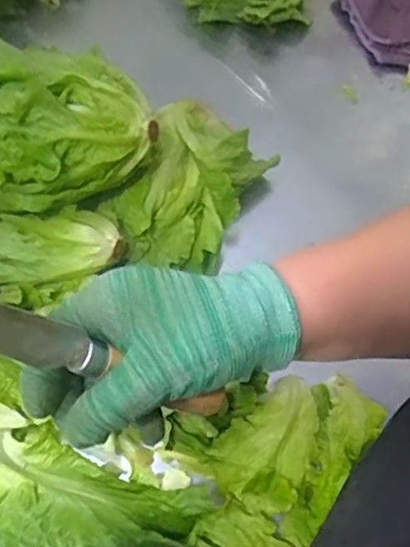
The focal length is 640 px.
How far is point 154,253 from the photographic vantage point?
1.747 ft

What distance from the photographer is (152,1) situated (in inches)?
31.44

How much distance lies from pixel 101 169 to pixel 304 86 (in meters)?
0.289

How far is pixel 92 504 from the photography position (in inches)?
16.98

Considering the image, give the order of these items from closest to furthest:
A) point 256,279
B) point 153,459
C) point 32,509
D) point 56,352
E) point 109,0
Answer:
point 56,352, point 256,279, point 32,509, point 153,459, point 109,0

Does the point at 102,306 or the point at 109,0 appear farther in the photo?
the point at 109,0

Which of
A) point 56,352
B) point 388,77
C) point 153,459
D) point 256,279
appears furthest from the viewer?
point 388,77

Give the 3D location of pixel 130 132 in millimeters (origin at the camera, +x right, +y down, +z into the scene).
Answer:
(-58, -109, 507)

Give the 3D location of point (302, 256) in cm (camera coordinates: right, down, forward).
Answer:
(4.7, -0.8, 31.4)

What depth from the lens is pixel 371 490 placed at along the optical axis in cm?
29.4

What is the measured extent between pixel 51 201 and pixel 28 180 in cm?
2.7

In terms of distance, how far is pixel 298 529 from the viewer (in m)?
0.459

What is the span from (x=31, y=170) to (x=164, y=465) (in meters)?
0.249

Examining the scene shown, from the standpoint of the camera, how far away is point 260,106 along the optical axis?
72.6cm

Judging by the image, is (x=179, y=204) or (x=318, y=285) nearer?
(x=318, y=285)

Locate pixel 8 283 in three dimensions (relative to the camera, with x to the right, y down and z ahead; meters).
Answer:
(-0.157, 0.008, 0.508)

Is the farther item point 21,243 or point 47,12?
point 47,12

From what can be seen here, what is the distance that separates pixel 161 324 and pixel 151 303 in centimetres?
1.1

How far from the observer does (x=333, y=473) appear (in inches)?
18.17

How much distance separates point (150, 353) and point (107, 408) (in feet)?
0.098

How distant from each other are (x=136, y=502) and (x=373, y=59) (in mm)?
524

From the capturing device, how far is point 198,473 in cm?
48.0

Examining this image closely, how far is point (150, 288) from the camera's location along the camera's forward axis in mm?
286
